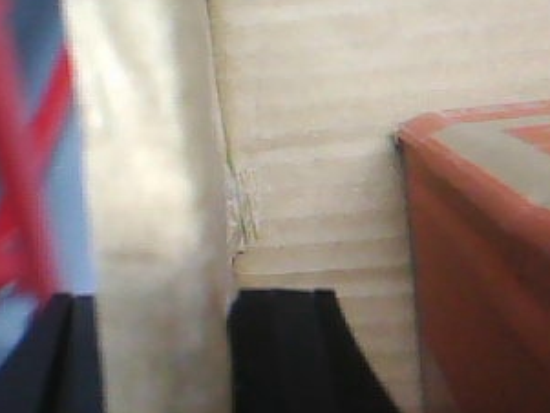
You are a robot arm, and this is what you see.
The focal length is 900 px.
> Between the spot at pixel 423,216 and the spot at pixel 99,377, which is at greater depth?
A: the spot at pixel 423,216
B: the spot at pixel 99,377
A
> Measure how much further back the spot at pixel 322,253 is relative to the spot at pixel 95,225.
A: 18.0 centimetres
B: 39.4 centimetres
A
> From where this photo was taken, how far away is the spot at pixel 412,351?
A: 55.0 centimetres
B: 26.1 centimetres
B
